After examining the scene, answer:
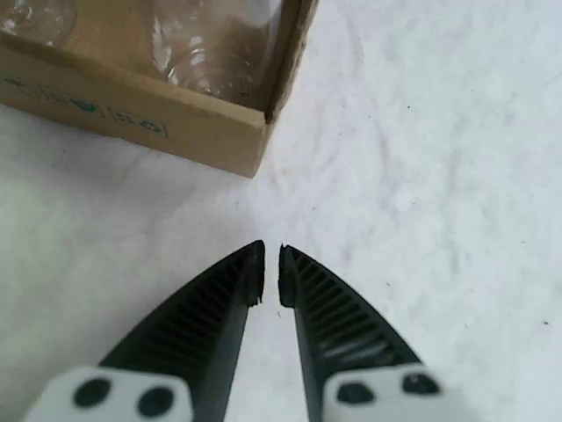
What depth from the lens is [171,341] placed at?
91mm

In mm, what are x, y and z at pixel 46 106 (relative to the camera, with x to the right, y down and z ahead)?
(-87, -37, 142)

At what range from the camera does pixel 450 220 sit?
0.572 feet

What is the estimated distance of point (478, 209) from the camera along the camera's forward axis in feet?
0.582

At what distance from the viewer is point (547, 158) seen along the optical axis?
0.189 metres

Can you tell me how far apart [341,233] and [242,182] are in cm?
4.6

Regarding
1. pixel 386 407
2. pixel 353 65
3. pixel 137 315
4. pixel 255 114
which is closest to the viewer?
pixel 386 407

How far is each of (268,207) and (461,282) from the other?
0.088 metres

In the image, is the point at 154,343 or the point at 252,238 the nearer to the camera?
the point at 154,343

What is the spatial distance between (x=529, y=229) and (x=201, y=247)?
5.70 inches

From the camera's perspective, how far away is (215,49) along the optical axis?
17.5cm

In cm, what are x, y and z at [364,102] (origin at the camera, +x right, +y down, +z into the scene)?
(3.4, -5.0, 18.1)

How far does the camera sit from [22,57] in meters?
0.104

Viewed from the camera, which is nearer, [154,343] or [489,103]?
[154,343]

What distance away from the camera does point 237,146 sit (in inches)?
5.00

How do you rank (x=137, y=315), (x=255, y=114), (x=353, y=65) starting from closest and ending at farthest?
(x=255, y=114) → (x=137, y=315) → (x=353, y=65)

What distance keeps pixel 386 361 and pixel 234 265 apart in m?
0.056

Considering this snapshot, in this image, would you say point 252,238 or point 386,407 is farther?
point 252,238

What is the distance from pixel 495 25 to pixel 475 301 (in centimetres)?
14.1

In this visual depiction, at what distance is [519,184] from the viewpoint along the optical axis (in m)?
0.184

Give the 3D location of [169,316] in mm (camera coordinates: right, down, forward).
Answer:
(-30, 26, 100)

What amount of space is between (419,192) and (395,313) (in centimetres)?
5.3

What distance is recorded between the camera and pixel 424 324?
161mm
